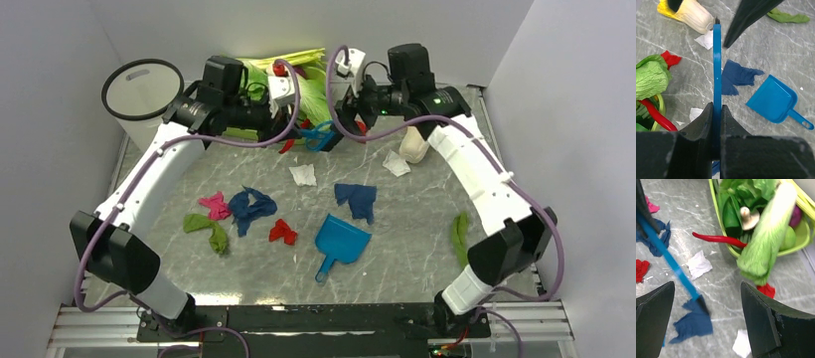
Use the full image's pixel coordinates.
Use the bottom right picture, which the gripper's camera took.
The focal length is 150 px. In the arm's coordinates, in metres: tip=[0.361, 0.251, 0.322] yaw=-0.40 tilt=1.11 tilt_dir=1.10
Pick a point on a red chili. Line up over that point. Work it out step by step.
Red chili: at (717, 238)
Going straight down, the gripper lands at: (697, 296)
Error right in the image: about 0.045 m
Error up in the image: about 0.144 m
Image right, in the arm's axes = (cos(yaw), sin(yaw)) = (cos(-0.40), sin(-0.40)) = (0.921, -0.389)
Image up, in the arm's axes = (-sin(yaw), cos(yaw)) = (0.389, 0.921)
Move = error right * image right + error up * image up = 0.045 * (0.921, -0.389) + 0.144 * (0.389, 0.921) = (0.097, 0.115) m
Target = tip + move = (0.361, 0.251) + (0.097, 0.115) = (0.458, 0.366) m
Distance to move = sqrt(0.097^2 + 0.115^2) = 0.150 m
Lined up already (within 0.02 m)? 0.150 >= 0.02, so no
